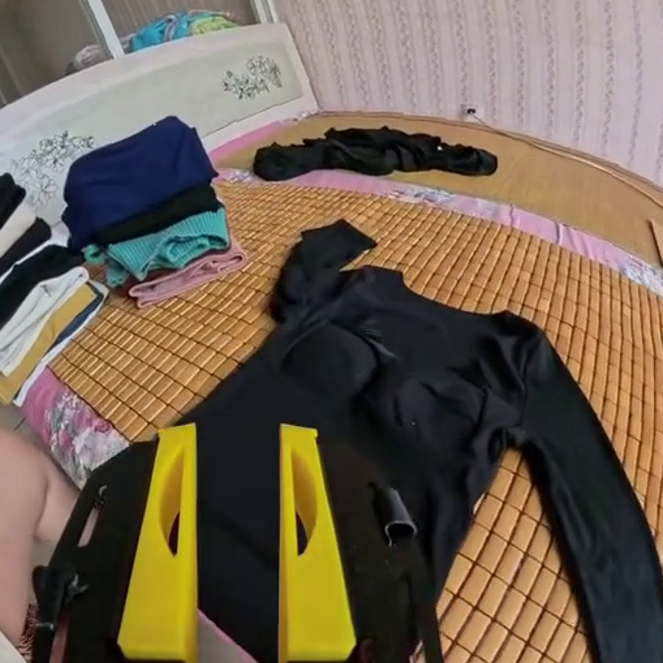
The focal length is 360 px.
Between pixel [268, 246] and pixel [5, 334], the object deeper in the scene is pixel [268, 246].
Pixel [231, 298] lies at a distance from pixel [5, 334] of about 438 mm.
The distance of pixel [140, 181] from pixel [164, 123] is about 164 mm.
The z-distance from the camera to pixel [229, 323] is 604 mm.
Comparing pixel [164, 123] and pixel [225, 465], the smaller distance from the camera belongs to pixel [225, 465].
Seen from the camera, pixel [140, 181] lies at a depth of 617 mm.
